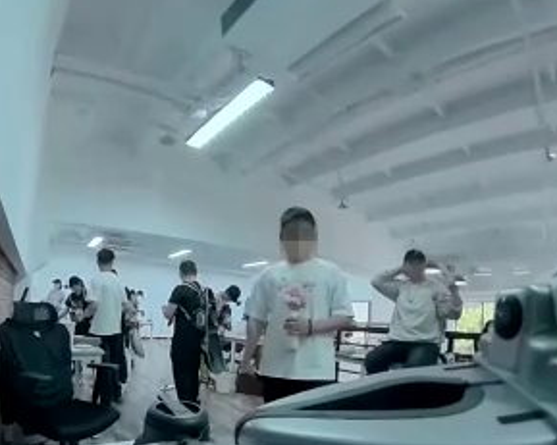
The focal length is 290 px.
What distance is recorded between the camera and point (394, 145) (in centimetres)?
408.4

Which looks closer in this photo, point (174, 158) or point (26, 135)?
point (26, 135)

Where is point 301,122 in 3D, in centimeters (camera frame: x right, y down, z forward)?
(30.4, -120.8, 372.0)

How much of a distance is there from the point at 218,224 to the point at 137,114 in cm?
186.1

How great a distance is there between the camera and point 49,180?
2.73m

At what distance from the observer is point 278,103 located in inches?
132.77

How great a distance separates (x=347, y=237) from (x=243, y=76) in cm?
406.8

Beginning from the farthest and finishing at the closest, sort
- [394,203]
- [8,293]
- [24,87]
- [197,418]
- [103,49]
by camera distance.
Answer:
1. [394,203]
2. [103,49]
3. [8,293]
4. [24,87]
5. [197,418]

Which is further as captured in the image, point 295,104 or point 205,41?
point 295,104

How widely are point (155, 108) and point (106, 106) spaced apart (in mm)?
490

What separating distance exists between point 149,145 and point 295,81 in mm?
2114

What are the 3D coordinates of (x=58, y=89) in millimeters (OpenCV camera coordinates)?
(-1865, -1384, 2200)

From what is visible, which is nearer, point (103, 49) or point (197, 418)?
point (197, 418)

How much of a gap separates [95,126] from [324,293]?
9.768 ft

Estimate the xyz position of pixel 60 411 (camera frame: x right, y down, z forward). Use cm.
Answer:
(-118.6, 102.9, 106.9)

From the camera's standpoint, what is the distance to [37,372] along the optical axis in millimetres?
1069

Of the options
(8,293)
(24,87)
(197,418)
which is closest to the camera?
(197,418)

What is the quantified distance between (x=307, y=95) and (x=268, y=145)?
3.334 ft

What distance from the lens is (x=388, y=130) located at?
4.07m

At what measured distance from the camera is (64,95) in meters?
2.30

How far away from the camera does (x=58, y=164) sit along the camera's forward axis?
2.81m

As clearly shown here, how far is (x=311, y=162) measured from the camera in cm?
470.0

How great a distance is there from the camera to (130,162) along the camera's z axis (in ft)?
11.14
